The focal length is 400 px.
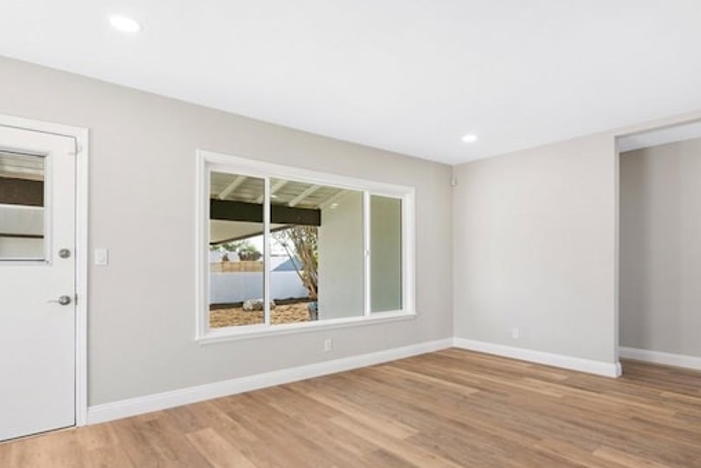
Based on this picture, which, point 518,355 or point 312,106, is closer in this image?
point 312,106

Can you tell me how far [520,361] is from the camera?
478 centimetres

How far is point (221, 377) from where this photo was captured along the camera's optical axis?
3574 mm

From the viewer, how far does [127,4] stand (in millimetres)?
2292

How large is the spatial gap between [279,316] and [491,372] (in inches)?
95.8

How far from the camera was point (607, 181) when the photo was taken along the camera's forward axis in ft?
13.9

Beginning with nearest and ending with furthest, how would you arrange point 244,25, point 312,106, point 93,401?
point 244,25, point 93,401, point 312,106

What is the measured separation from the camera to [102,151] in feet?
10.4

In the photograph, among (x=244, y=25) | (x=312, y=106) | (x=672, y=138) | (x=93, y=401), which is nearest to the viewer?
(x=244, y=25)

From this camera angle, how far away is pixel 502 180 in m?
5.22

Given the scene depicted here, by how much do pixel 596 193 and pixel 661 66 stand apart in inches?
66.6

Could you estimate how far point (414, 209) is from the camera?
5322 millimetres

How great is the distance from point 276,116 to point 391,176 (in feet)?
5.79

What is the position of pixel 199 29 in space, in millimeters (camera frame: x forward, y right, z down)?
(2510, -911, -1227)

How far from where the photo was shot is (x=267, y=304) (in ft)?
13.2

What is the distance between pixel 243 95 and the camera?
11.3 ft

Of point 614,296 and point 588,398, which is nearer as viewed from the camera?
point 588,398

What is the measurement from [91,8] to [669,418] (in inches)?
188

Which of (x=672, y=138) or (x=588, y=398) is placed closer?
(x=588, y=398)

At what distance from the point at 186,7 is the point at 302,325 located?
2930 mm

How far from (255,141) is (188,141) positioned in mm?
645

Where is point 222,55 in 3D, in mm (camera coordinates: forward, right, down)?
(2811, -866, -1203)

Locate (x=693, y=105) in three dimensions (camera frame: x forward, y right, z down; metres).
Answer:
(3.58, 3.09, -1.15)
